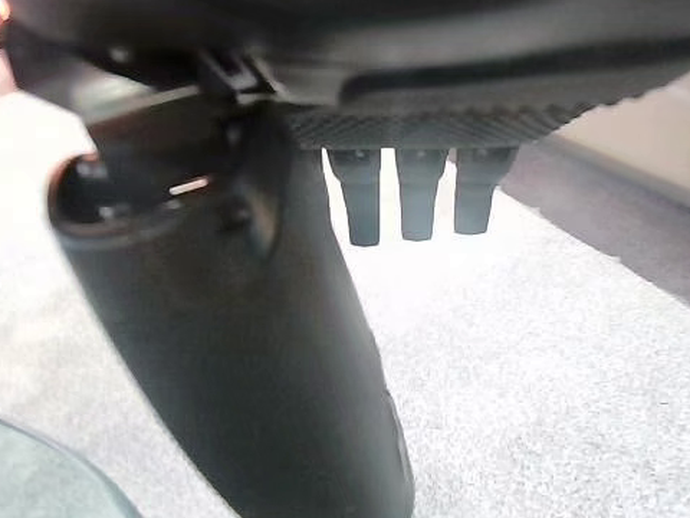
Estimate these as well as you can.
- measured depth of point (429, 416): 506 mm.
- greater camera distance (point (413, 494), point (689, 144)): Point (689, 144).
- point (13, 374) depth: 782 mm.
- lens-to-point (19, 386) distance: 756 mm.
